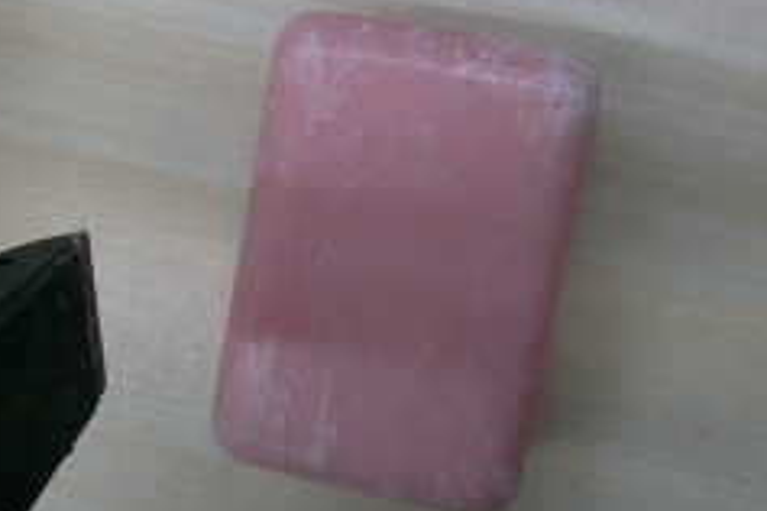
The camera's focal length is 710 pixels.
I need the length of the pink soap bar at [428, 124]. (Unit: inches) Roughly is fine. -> Looks like 3 in.
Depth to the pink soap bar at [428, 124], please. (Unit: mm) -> I'd say 108 mm.
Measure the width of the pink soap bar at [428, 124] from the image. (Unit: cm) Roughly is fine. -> Best guess: 5 cm.
